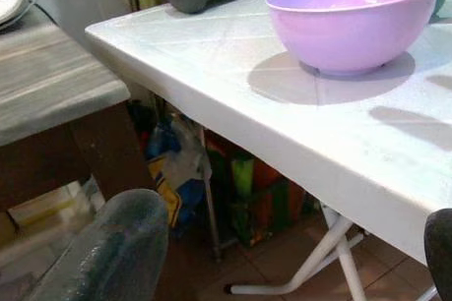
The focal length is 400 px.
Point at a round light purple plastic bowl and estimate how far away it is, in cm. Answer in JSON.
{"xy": [348, 23], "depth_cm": 29.2}
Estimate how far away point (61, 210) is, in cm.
97.9
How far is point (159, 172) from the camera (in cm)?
83.9
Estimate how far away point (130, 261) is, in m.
0.07
